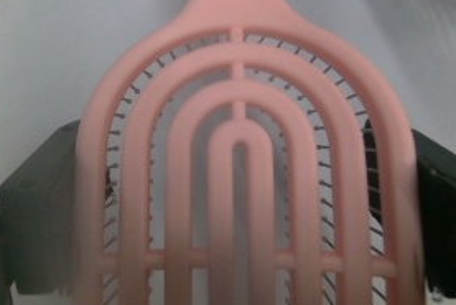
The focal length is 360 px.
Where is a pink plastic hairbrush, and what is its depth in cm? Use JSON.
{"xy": [241, 78], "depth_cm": 7.4}
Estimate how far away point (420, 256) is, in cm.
6.6
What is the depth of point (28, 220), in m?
0.06
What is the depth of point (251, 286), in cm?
6.4
